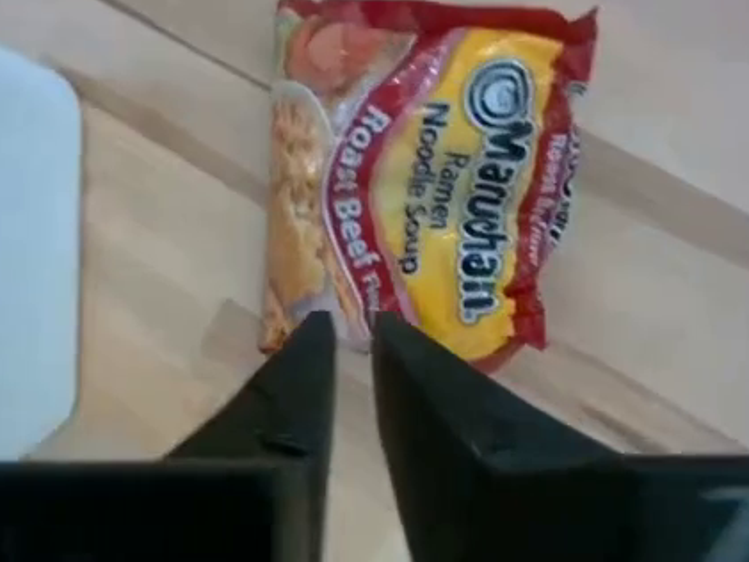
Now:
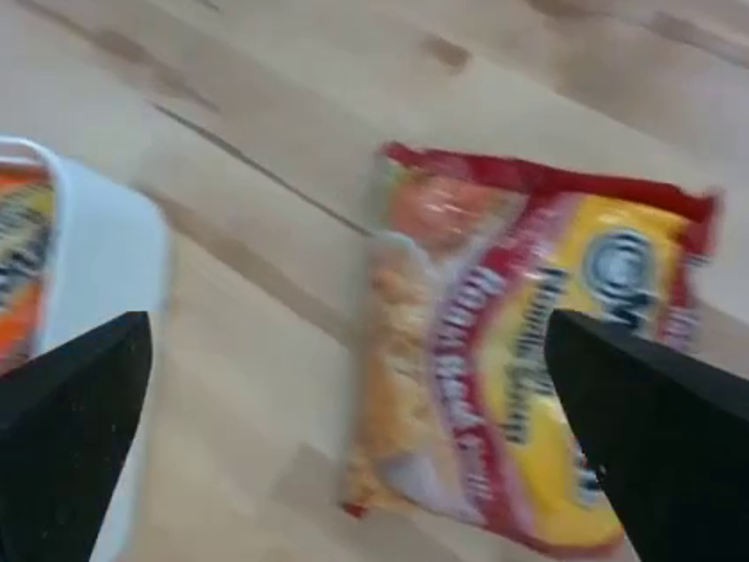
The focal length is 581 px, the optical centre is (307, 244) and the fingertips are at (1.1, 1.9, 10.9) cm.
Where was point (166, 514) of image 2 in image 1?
[109, 378]
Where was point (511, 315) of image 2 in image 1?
[403, 154]
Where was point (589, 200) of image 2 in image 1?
[474, 33]
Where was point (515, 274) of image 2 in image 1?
[403, 113]
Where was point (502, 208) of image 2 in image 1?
[392, 49]
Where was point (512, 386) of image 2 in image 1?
[406, 223]
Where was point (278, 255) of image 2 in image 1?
[189, 119]
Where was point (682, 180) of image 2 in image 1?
[561, 5]
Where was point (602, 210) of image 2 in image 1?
[485, 42]
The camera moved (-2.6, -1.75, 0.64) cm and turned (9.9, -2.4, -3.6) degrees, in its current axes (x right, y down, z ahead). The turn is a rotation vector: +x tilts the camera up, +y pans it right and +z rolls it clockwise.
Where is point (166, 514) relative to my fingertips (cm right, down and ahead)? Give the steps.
Same point in image 1: (109, 378)
Lens distortion: small
Without the rotation = (109, 378) rotated by (-9.9, 2.4, 3.6) degrees = (114, 474)
Disparity in x = 114 - 166 = -52 px
Pixels from centre = 114 - 307 = -193 px
Depth = (focal length * move right - pixels from centre * move ahead) / disparity = (581 * (-2.6) - (-193) * 0.64) / (-52) = (-1510.6 - (-123.52)) / (-52) = -1387.08 / (-52) = 26.7 cm
Right of the camera = (x - centre x) * depth / focal length = (166 - 307) * 26.7 / 581 = -6.5 cm
Down from the camera = (y - centre y) * depth / focal length = (514 - 244) * 26.7 / 581 = 12.4 cm
From the fingertips = (right, down, depth) - fingertips = (-6.5, 12.4, 26.7) - (1.1, 1.9, 10.9) = (-7.6, 10.5, 15.8) cm
Between the fingers? no
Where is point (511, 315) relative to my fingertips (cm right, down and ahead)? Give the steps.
Same point in image 1: (403, 154)
Lens distortion: small
Without the rotation = (403, 154) rotated by (-9.9, 2.4, 3.6) degrees = (429, 262)
Disparity in x = 429 - 511 = -82 px
Pixels from centre = 429 - 307 = 122 px
Depth = (focal length * move right - pixels from centre * move ahead) / disparity = (581 * (-2.6) - 122 * 0.64) / (-82) = (-1510.6 - 78.08) / (-82) = -1588.68 / (-82) = 19.4 cm
Right of the camera = (x - centre x) * depth / focal length = (511 - 307) * 19.4 / 581 = 6.8 cm
Down from the camera = (y - centre y) * depth / focal length = (315 - 244) * 19.4 / 581 = 2.4 cm
From the fingertips = (right, down, depth) - fingertips = (6.8, 2.4, 19.4) - (1.1, 1.9, 10.9) = (5.7, 0.5, 8.5) cm
Between the fingers? no
